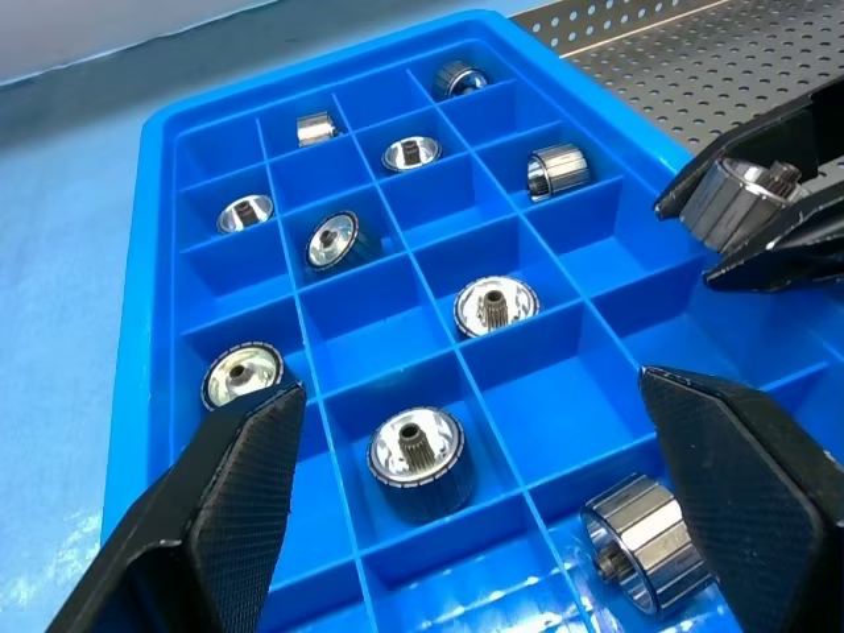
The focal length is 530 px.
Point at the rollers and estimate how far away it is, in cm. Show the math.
Location: (418, 452)
Endpoints: (380, 485), (466, 442)
Span in the image = √((466 − 380)² + (485 − 442)²) = 96 px
True span ≈ 3.1 cm
Distance from the camera = focal length × true span / span in the image = 530 × 3.1 / 96 = 17.1 cm
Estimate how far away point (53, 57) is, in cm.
53.3
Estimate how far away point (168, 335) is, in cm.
19.9
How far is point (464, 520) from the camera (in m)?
0.152
